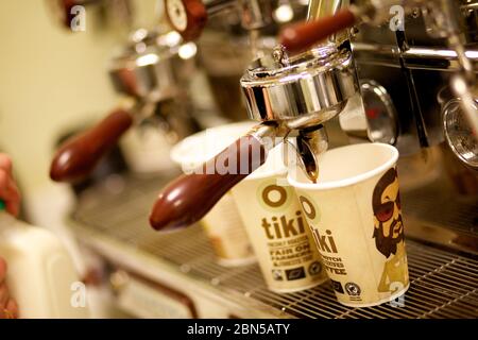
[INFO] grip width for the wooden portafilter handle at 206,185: 2.7 cm.
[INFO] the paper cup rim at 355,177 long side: 7.7 cm.
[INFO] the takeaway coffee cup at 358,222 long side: 11.7 cm.
